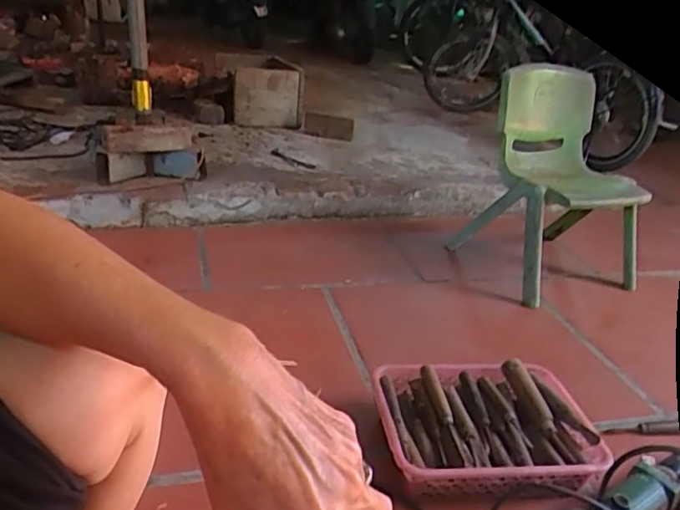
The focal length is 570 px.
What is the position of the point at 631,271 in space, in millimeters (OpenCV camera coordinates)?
(771, 43, 1502)

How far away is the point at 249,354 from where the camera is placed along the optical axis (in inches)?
11.12

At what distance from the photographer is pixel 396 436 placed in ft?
2.65

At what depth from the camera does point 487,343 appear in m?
1.24

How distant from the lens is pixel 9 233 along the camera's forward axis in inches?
12.49

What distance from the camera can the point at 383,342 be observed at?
4.095 ft

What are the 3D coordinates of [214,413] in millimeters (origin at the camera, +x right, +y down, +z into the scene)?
(-59, 74, 265)

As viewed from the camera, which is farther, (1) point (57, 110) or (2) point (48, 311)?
(1) point (57, 110)

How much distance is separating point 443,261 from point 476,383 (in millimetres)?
663

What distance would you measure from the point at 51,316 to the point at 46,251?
0.117ft

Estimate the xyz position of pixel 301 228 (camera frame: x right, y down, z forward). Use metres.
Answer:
(-0.112, -0.076, 1.645)

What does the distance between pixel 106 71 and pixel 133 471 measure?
236.9 centimetres

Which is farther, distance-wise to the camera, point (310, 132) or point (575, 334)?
point (310, 132)

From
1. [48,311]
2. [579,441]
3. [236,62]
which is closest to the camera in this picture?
[48,311]

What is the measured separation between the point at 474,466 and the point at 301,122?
190.3cm

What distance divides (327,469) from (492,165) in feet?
6.91

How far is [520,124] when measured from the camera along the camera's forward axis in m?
1.44

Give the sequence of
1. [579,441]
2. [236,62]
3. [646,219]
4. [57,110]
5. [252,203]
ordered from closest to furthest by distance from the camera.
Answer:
[579,441], [252,203], [646,219], [57,110], [236,62]

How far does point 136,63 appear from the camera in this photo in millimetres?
1681

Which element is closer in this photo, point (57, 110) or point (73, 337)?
point (73, 337)

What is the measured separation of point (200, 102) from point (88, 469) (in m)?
2.23

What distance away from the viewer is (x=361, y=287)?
1313 mm

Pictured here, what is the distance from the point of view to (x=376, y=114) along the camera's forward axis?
9.536ft
